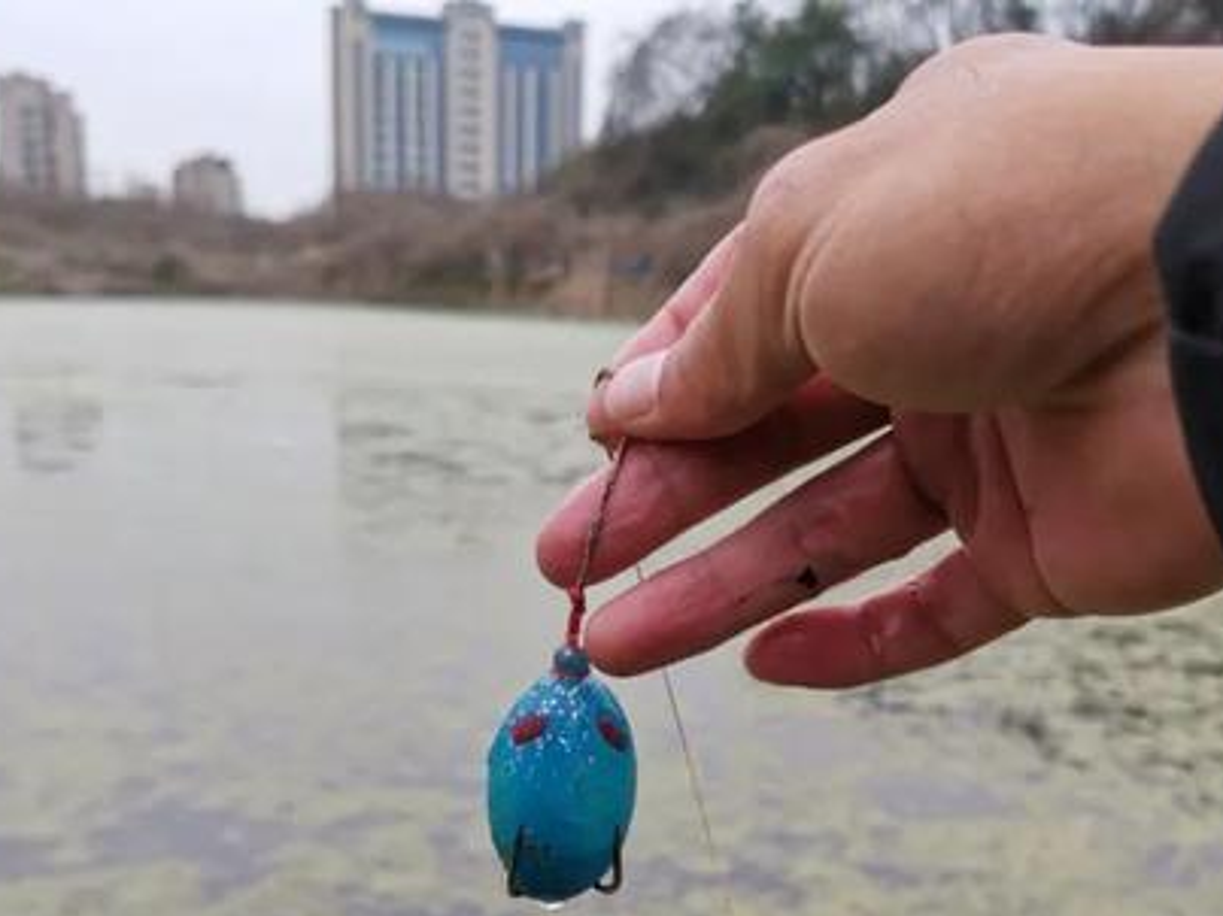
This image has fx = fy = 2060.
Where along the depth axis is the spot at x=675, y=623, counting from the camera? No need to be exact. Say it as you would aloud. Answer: Thirty-seven centimetres.
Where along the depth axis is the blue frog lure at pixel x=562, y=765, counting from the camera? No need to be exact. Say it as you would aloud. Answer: Thirty-six centimetres.
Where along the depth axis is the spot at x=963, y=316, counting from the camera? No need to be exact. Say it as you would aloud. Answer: Thirty centimetres.
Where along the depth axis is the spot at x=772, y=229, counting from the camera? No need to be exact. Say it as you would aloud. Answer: Thirty-one centimetres.
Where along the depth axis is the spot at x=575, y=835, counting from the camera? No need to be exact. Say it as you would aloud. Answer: Thirty-seven centimetres.
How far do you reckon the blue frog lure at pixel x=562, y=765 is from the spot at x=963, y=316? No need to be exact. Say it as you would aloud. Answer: Eleven centimetres.
